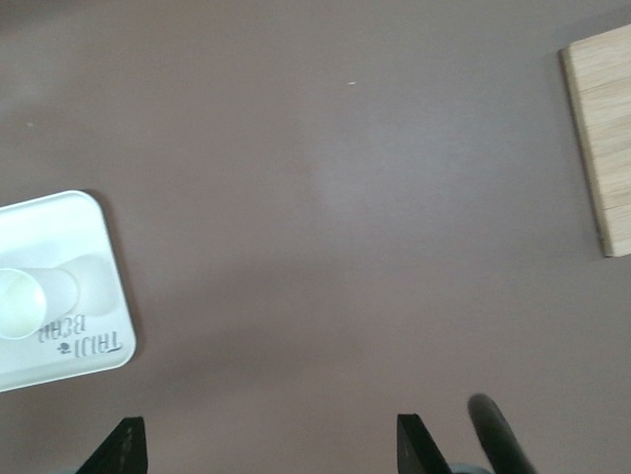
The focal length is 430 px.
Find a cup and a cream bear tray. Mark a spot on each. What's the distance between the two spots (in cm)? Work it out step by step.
Cup: pixel (18, 300), depth ~ 49.7 cm
Cream bear tray: pixel (57, 230), depth ~ 51.3 cm
Gap in the image plane ~ 9.1 cm
Depth gap = 51.3 - 49.7 = 1.6 cm
Total distance = sqrt(gap in the image plane**2 + depth gap**2) = sqrt(9.1**2 + 1.6**2) = 9.2 cm
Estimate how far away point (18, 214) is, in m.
0.514
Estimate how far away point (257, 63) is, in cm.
48.3
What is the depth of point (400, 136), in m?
0.484
